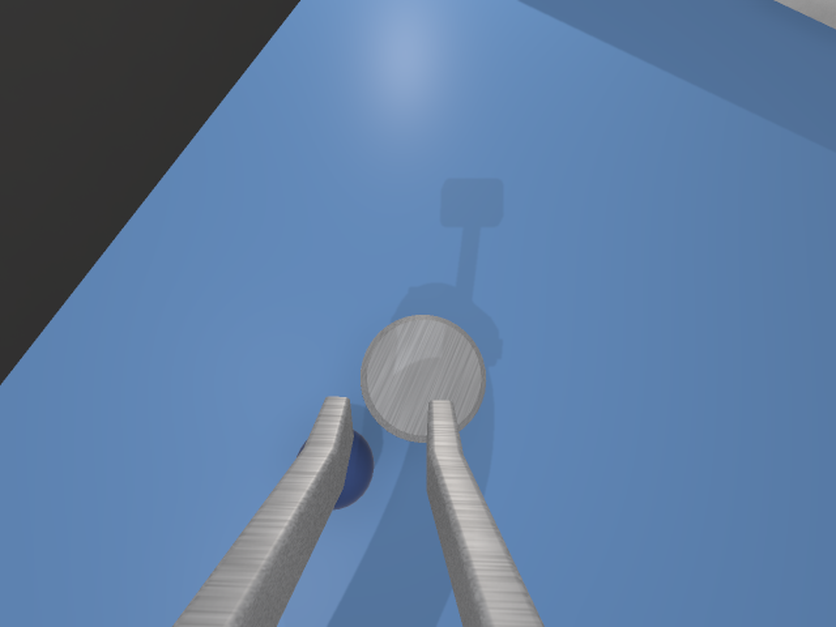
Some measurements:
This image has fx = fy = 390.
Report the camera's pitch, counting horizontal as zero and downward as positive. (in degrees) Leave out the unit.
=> 76
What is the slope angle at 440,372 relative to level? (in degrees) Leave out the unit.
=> 0
